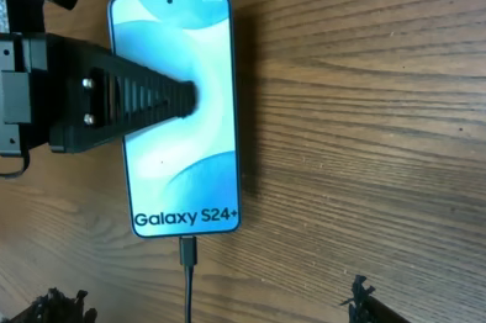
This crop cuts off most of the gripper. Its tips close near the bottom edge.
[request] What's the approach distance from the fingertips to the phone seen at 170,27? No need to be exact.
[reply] Estimated 0.19 m.
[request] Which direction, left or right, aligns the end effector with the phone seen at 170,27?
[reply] Confirmed: left.
